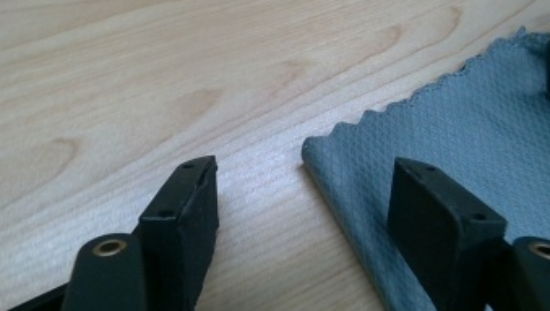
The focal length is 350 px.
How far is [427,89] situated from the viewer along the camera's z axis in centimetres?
13.7

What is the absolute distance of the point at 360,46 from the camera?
0.146 meters

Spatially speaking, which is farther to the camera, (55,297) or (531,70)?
(531,70)

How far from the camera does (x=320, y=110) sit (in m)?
0.130

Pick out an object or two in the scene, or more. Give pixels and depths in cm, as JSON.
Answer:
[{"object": "cloth", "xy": [511, 154], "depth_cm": 12.9}]

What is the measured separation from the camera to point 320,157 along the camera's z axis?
115 mm

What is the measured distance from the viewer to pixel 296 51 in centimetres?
14.1

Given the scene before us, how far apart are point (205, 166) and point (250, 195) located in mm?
29

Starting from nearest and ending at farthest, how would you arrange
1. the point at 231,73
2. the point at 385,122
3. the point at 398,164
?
the point at 398,164, the point at 385,122, the point at 231,73

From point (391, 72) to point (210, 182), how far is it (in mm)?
93

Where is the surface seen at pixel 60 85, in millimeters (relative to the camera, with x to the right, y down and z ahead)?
(-76, -25, 124)

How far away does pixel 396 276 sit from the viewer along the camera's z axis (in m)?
0.093

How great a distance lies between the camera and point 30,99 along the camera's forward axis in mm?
120

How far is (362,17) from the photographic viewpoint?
0.154 meters

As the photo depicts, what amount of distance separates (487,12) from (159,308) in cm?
18.0

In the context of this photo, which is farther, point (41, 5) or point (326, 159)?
point (41, 5)

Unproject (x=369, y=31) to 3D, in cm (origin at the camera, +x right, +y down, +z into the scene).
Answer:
(4.0, -5.2, 15.0)

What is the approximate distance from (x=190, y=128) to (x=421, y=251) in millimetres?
81
